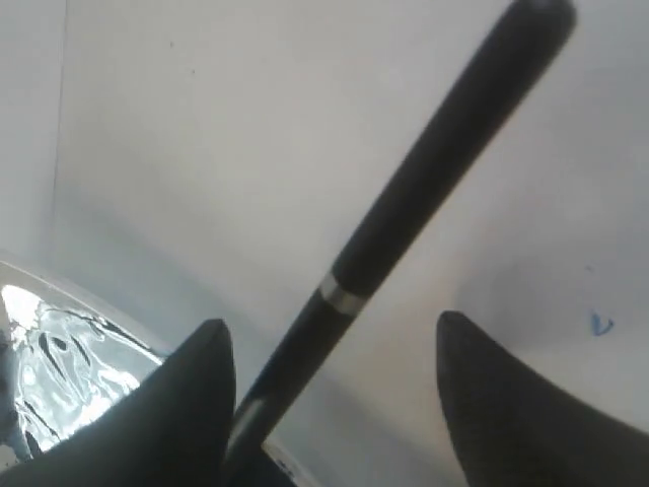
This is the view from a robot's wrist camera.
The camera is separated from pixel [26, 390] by 24.5cm.
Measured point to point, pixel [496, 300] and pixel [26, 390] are 23.3cm apart.
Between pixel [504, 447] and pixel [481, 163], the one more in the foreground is pixel [504, 447].
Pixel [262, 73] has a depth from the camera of 12.9cm.
